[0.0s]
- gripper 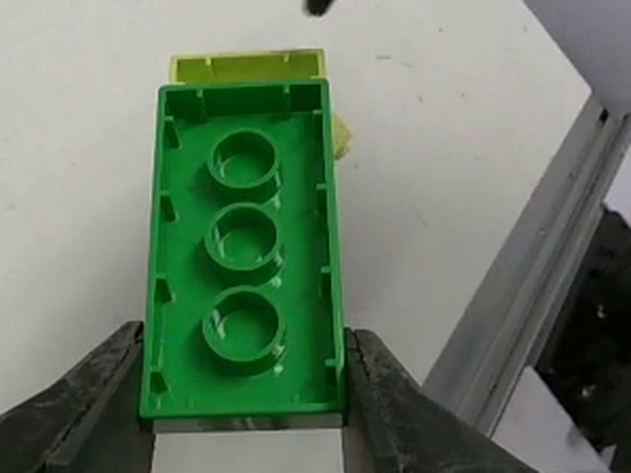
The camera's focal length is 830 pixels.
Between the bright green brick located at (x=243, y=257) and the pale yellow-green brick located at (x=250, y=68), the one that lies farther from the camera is the pale yellow-green brick.
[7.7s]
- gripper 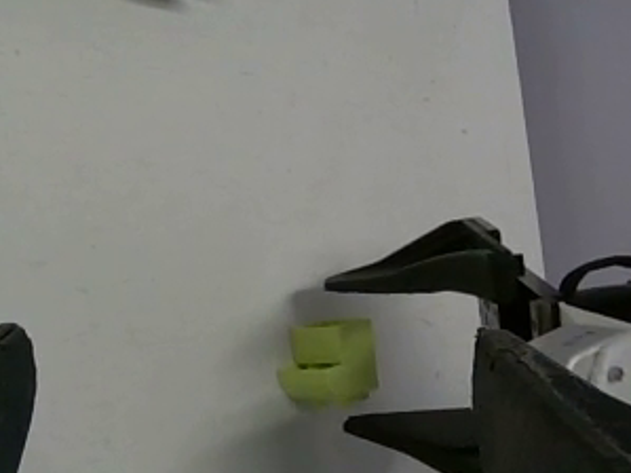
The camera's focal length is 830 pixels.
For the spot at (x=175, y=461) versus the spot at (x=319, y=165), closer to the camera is the spot at (x=175, y=461).
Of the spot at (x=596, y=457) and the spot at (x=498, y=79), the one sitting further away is the spot at (x=498, y=79).
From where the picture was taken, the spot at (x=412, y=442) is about 41 centimetres away.
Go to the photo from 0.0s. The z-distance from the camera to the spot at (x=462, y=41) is 63 centimetres.
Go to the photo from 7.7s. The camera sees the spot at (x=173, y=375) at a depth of 37 centimetres.
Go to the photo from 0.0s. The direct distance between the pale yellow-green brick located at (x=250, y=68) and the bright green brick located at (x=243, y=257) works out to 4 centimetres.
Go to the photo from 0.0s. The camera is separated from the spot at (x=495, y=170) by 58 centimetres.
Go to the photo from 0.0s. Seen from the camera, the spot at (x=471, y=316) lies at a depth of 49 centimetres.
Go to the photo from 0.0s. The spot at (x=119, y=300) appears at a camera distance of 34 centimetres.
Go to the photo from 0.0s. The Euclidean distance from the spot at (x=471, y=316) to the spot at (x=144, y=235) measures 22 centimetres.
